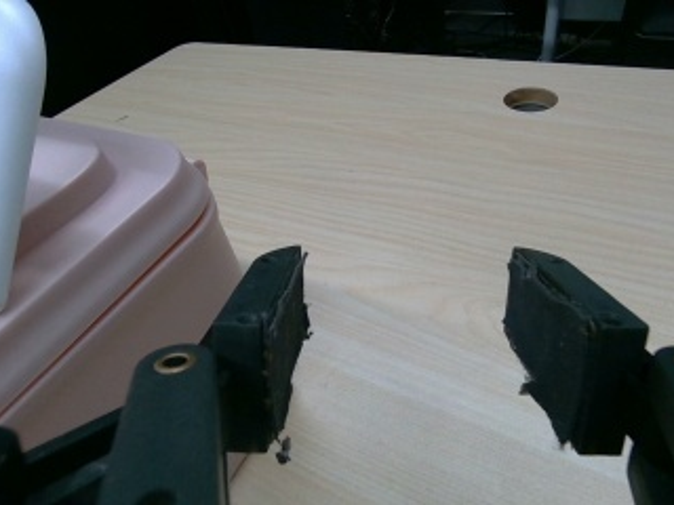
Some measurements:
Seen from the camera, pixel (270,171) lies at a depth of 41.5 cm.
